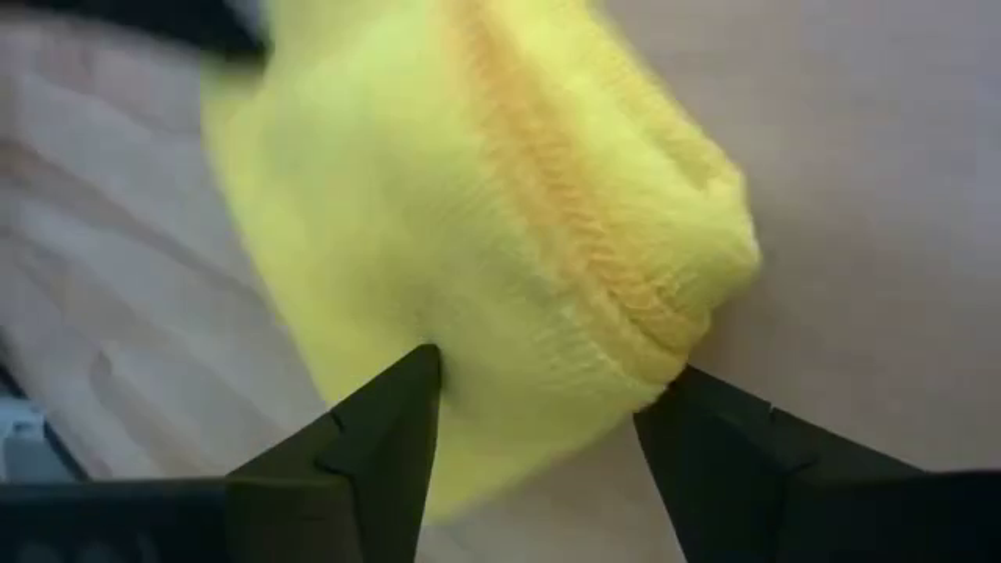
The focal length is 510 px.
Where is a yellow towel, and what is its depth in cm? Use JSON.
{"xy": [485, 196], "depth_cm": 9.4}
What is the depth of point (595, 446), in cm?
12.4
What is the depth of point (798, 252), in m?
0.095
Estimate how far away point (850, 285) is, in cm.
9.1
